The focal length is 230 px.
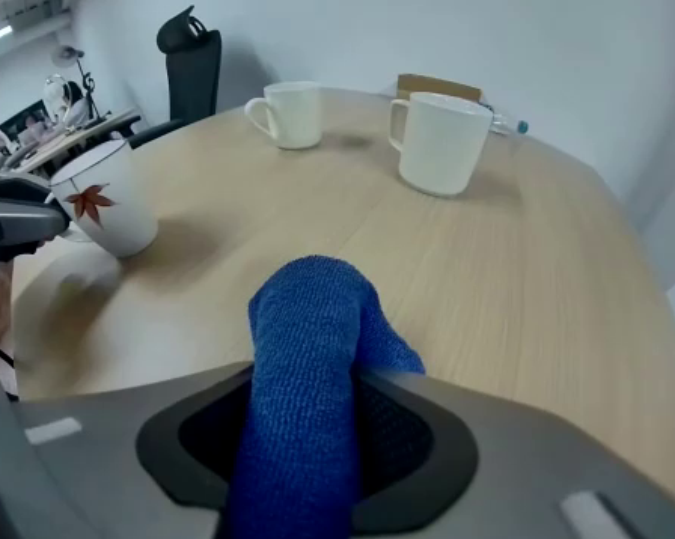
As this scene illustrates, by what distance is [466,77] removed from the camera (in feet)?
1.600

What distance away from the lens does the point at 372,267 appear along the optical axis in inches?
6.64

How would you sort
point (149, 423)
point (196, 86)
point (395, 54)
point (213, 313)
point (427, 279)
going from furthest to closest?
point (196, 86), point (395, 54), point (427, 279), point (213, 313), point (149, 423)

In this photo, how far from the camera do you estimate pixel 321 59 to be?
65.2cm

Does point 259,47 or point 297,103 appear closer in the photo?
point 297,103

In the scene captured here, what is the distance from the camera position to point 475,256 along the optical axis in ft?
0.589

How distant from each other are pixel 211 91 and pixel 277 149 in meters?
0.781

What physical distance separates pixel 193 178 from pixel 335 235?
8.12 inches

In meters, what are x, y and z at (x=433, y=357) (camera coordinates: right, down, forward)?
(0.057, 0.052, 0.129)

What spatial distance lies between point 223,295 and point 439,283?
15.2 cm

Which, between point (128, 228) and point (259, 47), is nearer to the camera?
point (128, 228)

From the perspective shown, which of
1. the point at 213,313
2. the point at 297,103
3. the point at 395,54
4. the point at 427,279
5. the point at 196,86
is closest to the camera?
the point at 213,313

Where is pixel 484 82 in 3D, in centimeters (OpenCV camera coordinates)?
(42.5, -51.0, 46.9)

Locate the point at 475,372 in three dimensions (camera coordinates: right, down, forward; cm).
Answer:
(8.3, 6.2, 12.2)

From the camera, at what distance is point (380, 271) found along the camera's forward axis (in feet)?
0.546

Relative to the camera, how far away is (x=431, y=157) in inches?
8.69

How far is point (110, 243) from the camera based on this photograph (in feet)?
0.487

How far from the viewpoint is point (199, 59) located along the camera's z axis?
62.3 centimetres

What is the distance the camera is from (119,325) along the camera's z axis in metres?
0.120

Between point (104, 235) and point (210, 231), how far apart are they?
0.100 metres

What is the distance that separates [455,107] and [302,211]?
0.209 metres

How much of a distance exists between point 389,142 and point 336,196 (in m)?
0.183

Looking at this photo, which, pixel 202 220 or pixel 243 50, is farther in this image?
pixel 243 50
